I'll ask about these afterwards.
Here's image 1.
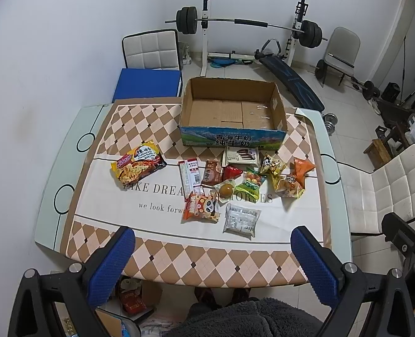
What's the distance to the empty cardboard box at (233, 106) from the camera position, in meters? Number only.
0.750
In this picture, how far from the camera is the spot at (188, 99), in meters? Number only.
0.698
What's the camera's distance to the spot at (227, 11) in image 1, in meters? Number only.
1.720
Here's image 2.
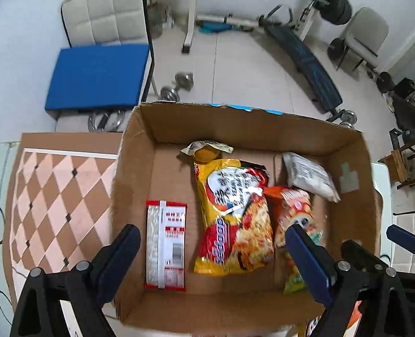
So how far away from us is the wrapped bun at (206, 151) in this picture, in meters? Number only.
0.253
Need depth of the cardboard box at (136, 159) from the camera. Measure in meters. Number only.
0.217
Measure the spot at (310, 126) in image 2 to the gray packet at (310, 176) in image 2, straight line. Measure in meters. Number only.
0.072
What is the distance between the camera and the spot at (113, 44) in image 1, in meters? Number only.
0.956
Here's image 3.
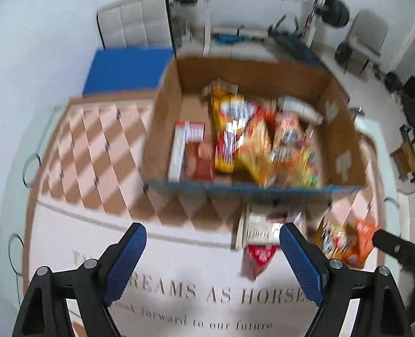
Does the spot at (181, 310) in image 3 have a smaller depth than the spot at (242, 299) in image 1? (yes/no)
yes
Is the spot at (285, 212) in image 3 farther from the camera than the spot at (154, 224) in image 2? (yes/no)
yes
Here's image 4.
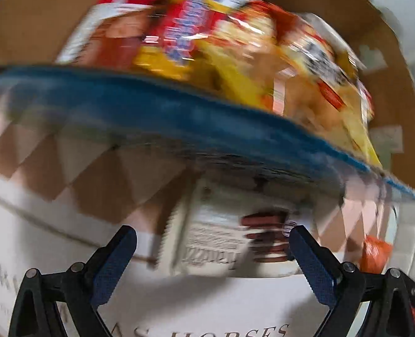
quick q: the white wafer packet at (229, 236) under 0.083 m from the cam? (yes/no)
no
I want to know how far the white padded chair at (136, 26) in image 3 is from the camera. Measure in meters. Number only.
0.667
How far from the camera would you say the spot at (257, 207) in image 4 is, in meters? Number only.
0.129
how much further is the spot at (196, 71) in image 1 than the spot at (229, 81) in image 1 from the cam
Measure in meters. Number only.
1.446
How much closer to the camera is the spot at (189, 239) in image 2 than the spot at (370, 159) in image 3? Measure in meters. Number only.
0.078
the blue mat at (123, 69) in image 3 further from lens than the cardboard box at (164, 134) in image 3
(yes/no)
yes
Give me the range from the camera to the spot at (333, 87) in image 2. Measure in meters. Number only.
1.238
